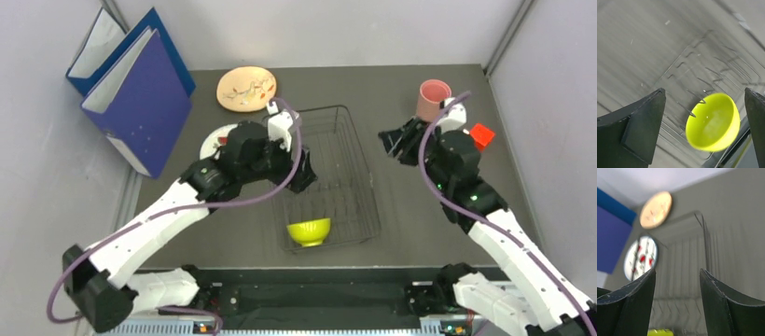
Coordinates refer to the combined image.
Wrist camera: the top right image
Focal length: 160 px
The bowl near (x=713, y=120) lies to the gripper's right.
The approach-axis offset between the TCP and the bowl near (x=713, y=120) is 5 centimeters.
